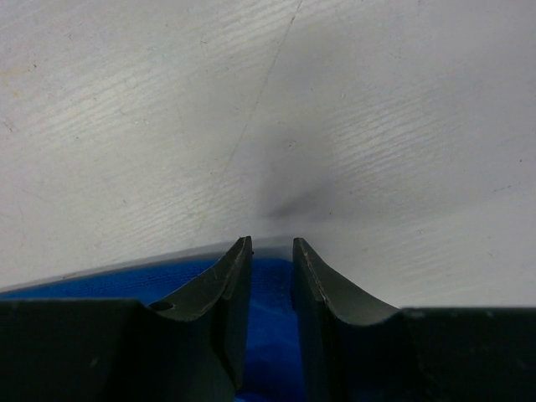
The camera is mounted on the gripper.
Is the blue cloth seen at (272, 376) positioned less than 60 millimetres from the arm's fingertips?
no
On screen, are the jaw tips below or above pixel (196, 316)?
above
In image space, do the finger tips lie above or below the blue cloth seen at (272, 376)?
above
